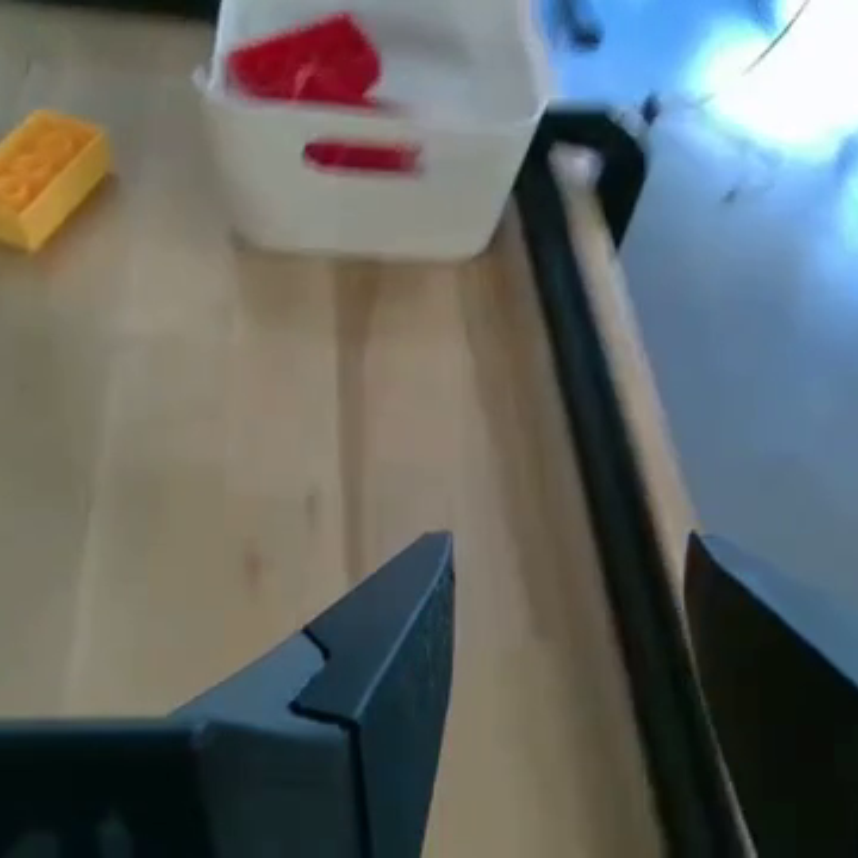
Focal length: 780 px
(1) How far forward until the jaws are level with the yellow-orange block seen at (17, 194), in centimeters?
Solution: 24.0 centimeters
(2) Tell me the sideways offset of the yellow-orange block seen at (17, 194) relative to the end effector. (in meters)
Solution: left by 0.216 meters
